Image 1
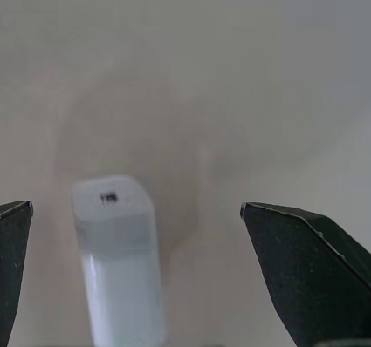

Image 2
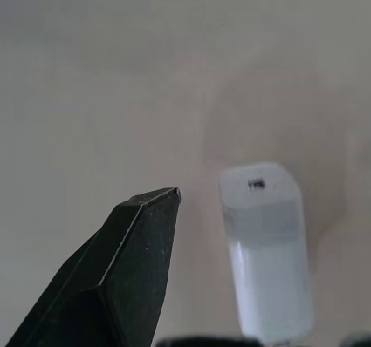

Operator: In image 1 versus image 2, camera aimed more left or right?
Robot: right
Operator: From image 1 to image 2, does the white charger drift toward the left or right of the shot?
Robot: right
